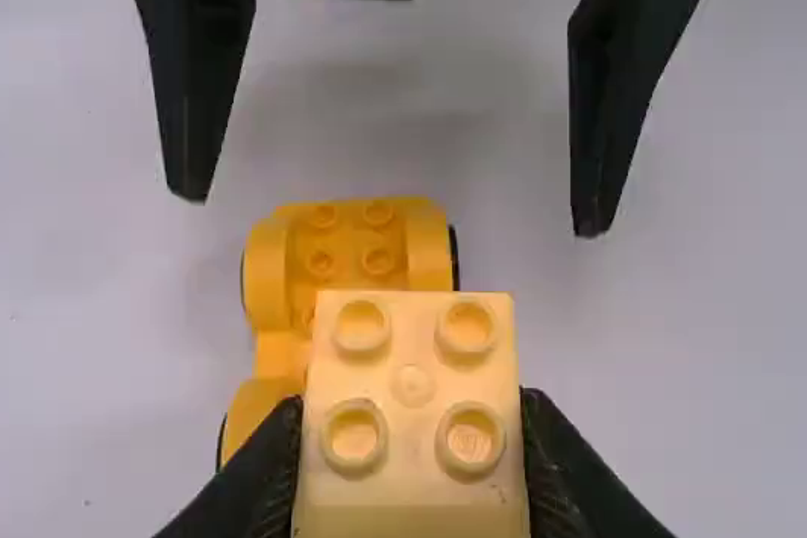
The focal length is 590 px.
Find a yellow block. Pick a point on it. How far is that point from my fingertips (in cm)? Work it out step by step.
Where the fingertips would meet: pixel (413, 426), depth: about 9.5 cm
Yellow block: pixel (413, 478), depth: about 7.9 cm
Ahead = object depth - fingertip depth = 7.9 - 9.5 = -1.6 cm
Right of the fingertips: about 0.0 cm
Down from the fingertips: about 0.1 cm
Total distance = sqrt(ahead^2 + right^2 + down^2) = sqrt((-1.6)^2 + 0.0^2 + 0.1^2) = 1.6 cm
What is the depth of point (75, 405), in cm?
16.9
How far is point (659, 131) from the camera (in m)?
0.215
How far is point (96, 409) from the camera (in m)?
0.168
